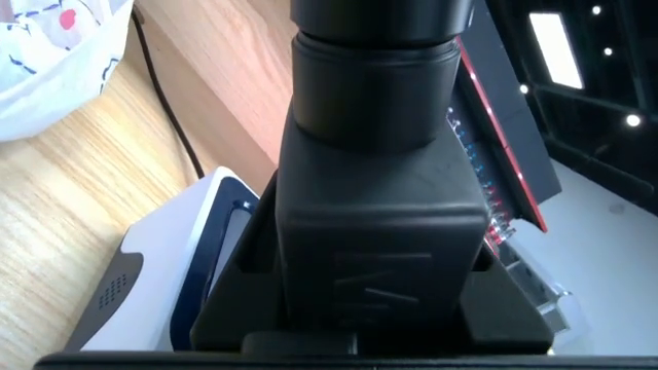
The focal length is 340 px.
Question: How far does the camera sit from the dark bottle near (376, 154)? Use a full sentence.
Answer: The range from the camera to the dark bottle near (376, 154) is 0.067 meters.

Question: How far does the camera sit from the scanner near (165, 278)? Use a full sentence.
Answer: The range from the camera to the scanner near (165, 278) is 0.116 meters.

Question: How far does the camera sit from point (441, 298)? Use a full sentence.
Answer: The range from the camera to point (441, 298) is 0.067 meters.

Question: How far does the camera sit from point (251, 331)? Use a full sentence.
Answer: The range from the camera to point (251, 331) is 0.067 meters.

